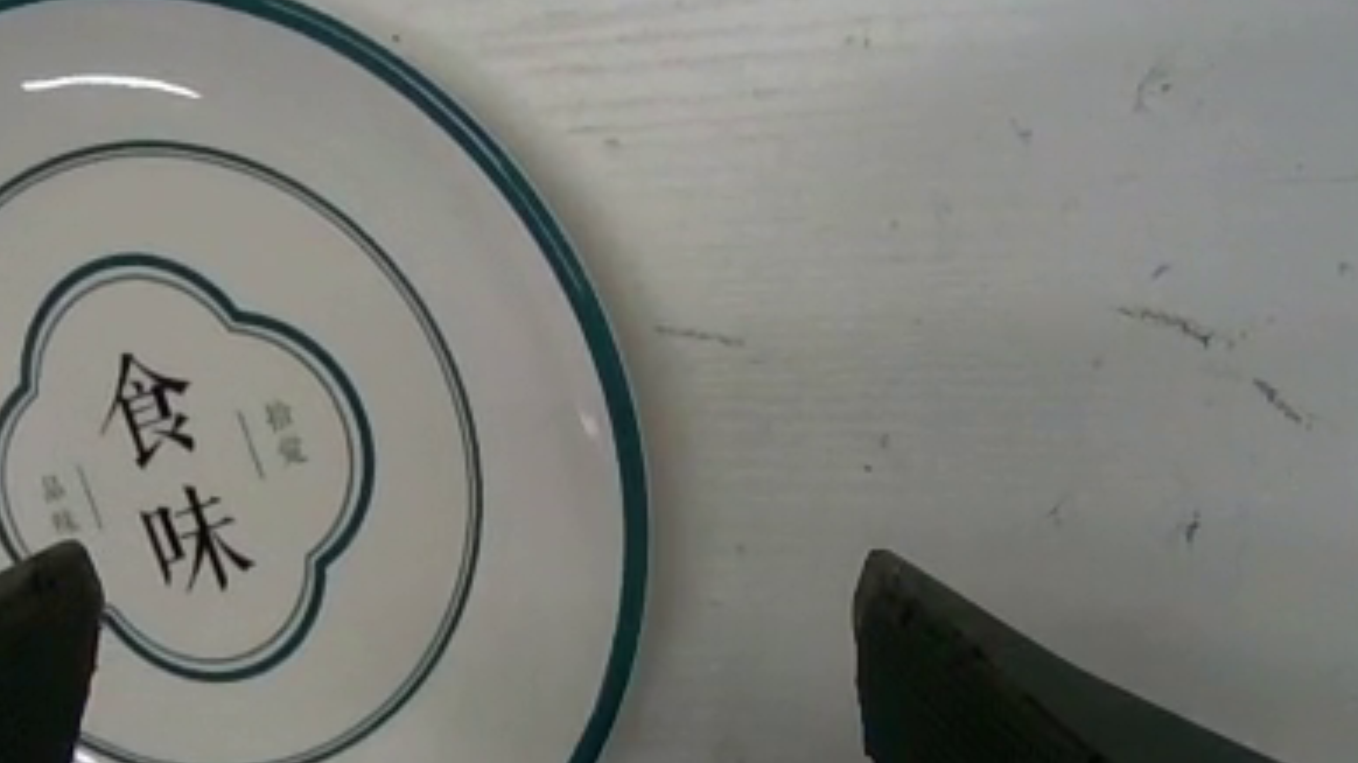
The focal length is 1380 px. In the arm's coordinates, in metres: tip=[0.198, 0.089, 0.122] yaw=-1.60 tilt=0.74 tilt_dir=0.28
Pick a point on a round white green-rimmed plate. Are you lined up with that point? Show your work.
Round white green-rimmed plate: at (127, 264)
Spot straight below the gripper: (658, 406)
Error right in the picture ≈ -0.108 m
Error up in the picture ≈ 0.024 m
Picture right, in the arm's axes = (cos(yaw), sin(yaw)) = (cos(-1.60), sin(-1.60)) = (-0.029, -1.000)
Picture up, in the arm's axes = (-sin(yaw), cos(yaw)) = (1.000, -0.029)
Move = error right × picture right + error up × picture up = -0.108 × (-0.029, -1.000) + 0.024 × (1.000, -0.029) = (0.027, 0.107) m
Target = tip + move = (0.198, 0.089) + (0.027, 0.107) = (0.225, 0.196) m
Length of the move = √(0.027² + 0.107²) = 0.110 m
Lined up (within 0.02 m)? 0.110 ≥ 0.02, so no
